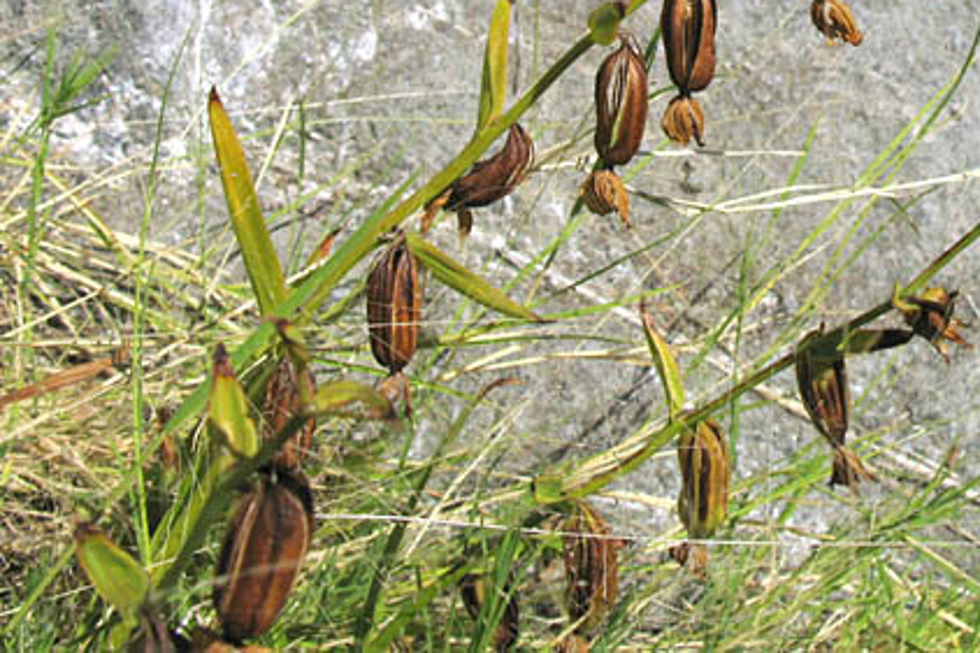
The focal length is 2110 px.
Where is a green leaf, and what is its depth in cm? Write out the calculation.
Location: (245, 212)
Edge pixels: (212, 89), (270, 314)
Apparent size = √((270 − 212)² + (314 − 89)²) = 232 px
Actual size ≈ 3.4 cm
Distance from the camera = focal length × actual size / apparent size = 2110 × 3.4 / 232 = 30.9 cm
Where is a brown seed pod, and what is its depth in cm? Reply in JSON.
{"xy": [688, 52], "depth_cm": 33.2}
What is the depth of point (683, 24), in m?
0.33
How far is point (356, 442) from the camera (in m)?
0.41
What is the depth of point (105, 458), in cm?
38.9
